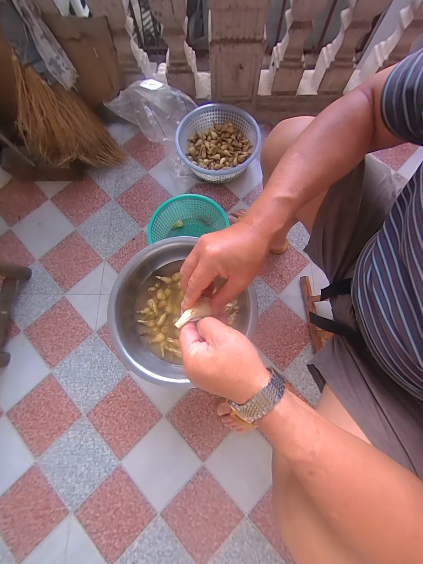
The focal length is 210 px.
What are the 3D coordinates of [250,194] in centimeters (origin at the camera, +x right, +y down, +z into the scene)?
(16.7, -36.5, 84.4)

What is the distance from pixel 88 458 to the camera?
2.309ft

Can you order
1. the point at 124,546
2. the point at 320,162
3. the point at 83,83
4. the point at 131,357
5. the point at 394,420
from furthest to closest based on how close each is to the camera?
the point at 83,83 → the point at 124,546 → the point at 131,357 → the point at 394,420 → the point at 320,162

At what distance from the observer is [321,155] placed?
256 mm

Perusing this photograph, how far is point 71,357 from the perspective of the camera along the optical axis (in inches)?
29.96

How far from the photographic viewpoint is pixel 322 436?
21.2cm

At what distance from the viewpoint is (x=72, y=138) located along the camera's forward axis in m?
0.789

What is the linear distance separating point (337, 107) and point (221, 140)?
702 millimetres

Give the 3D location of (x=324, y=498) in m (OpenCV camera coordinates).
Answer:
(0.106, 0.201, 0.199)

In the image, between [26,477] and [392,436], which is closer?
[392,436]

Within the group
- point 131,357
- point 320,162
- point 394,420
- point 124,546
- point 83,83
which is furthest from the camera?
point 83,83

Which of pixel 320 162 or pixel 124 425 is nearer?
pixel 320 162

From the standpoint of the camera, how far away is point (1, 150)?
79.1 centimetres

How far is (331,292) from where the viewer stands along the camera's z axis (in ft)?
1.518

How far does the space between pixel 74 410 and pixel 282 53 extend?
1439 millimetres

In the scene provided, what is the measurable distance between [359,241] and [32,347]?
103.2cm

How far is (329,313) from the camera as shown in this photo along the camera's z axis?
0.703 m

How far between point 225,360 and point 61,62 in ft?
3.497

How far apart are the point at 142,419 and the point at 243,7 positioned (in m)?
1.258

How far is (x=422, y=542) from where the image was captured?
18.0cm

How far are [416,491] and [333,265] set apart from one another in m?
0.341

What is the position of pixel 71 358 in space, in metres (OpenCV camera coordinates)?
(-0.483, 0.263, 0.761)

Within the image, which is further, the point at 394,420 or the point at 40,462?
the point at 40,462
